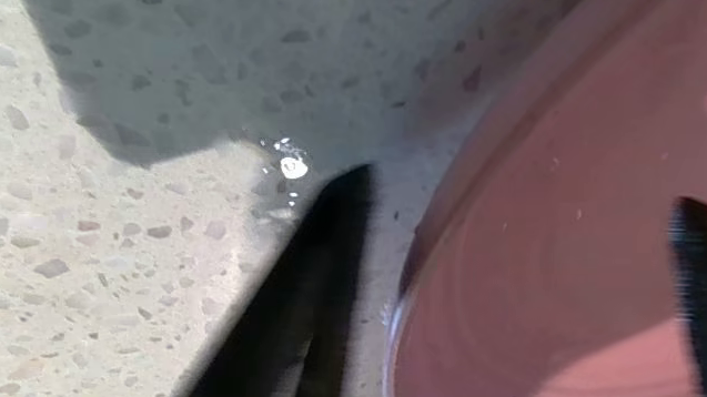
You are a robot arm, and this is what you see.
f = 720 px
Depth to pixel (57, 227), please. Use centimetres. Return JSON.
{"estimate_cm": 12.3}

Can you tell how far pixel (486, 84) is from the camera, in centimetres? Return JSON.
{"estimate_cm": 12.1}

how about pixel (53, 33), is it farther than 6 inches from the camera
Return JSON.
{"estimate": false}

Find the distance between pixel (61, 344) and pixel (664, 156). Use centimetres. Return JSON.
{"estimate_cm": 12.4}

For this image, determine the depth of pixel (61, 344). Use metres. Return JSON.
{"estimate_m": 0.144}

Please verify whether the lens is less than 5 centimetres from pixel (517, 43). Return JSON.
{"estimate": false}

